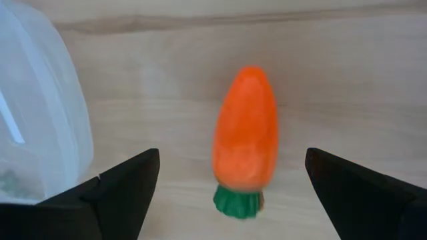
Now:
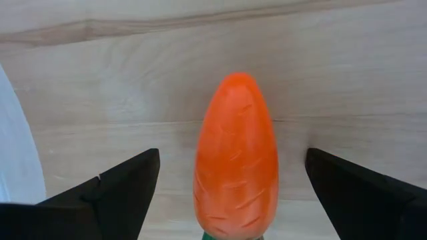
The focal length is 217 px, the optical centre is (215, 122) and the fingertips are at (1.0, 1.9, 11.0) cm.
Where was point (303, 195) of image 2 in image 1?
[297, 165]
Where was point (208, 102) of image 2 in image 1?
[226, 87]
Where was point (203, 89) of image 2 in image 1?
[223, 76]
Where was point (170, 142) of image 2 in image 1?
[195, 116]
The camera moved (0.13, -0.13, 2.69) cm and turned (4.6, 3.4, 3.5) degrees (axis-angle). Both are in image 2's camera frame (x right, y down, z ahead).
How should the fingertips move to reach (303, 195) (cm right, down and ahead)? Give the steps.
Match in image 1: (297, 165)
Lens distortion: small
Without the rotation = (297, 165) rotated by (-4.6, -3.4, -3.5) degrees = (287, 178)
Shift in y = 178 − 195 = -17 px
Pixels from centre = 178 − 122 = 56 px
Depth = (focal length × move down − pixels from centre × move ahead) / shift = (217 × (-0.13) − 56 × 2.69) / (-17) = (-28.21 − 150.64) / (-17) = -178.85 / (-17) = 10.5 cm
Right of the camera = (x − centre x) × depth / focal length = (303 − 215) × 10.5 / 217 = 4.3 cm
Down from the camera = (y − centre y) × depth / focal length = (195 − 122) × 10.5 / 217 = 3.5 cm
Offset = (right, down, depth) − fingertips = (4.3, 3.5, 10.5) − (1.0, 1.9, 11.0) = (3.3, 1.6, -0.5) cm
Between the fingers? maybe
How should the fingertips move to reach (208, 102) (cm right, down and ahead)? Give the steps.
Match in image 1: (226, 87)
Lens distortion: small
Without the rotation = (226, 87) rotated by (-4.6, -3.4, -3.5) degrees = (211, 104)
Shift in x = 211 − 208 = 3 px, too small to triangulate
Depth ≈ 9.9 cm
Right of the camera = (x − centre x) × depth / focal length = (208 − 215) × 9.9 / 217 = -0.3 cm
Down from the camera = (y − centre y) × depth / focal length = (102 − 122) × 9.9 / 217 = -0.9 cm
Offset = (right, down, depth) − fingertips = (-0.3, -0.9, 9.9) − (1.0, 1.9, 11.0) = (-1.3, -2.8, -1.1) cm
Between the fingers? no
